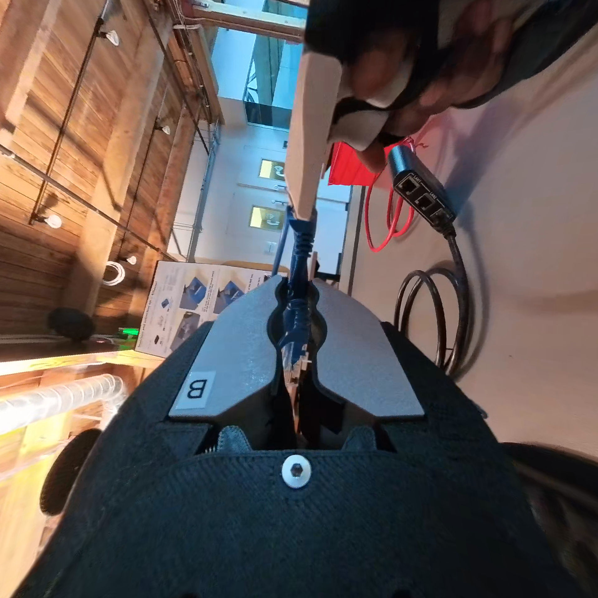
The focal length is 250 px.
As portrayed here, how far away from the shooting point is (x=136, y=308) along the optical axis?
4110 millimetres

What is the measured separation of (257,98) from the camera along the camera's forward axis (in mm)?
4884

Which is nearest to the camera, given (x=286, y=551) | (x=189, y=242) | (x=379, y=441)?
(x=286, y=551)

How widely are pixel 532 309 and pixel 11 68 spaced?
3.43 m

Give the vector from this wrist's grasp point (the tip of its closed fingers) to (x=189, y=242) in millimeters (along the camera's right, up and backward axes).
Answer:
(-2079, 1064, -4623)

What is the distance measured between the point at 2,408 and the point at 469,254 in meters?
2.72

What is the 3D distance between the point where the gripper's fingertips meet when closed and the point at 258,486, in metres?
0.11

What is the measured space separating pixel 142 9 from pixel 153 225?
9.178 feet

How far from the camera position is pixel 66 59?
2.50 m

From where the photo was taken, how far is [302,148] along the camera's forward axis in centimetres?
9.9

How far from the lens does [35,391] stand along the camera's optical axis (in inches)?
77.57

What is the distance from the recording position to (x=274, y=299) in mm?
107

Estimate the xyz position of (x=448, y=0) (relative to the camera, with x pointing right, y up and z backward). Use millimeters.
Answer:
(59, 118, -99)

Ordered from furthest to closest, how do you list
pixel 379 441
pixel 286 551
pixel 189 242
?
1. pixel 189 242
2. pixel 379 441
3. pixel 286 551

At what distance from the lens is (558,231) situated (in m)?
0.14

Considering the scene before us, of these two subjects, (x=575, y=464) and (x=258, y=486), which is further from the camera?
(x=575, y=464)

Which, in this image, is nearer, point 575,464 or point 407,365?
point 407,365

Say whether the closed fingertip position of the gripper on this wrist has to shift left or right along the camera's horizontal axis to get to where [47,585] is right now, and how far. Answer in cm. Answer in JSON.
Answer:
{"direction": "left", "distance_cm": 3.9}

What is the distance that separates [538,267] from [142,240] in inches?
160.50

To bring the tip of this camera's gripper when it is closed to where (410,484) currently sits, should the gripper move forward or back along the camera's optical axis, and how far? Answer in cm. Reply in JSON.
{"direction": "back", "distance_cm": 9.6}

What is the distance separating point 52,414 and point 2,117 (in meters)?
2.31

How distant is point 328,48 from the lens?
87 millimetres

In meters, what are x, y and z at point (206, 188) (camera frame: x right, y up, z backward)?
(-1.818, 2.166, -4.907)

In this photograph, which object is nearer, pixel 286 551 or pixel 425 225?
pixel 286 551

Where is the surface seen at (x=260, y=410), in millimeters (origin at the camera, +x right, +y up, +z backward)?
(-10, -31, -69)

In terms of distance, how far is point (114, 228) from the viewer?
3.05m
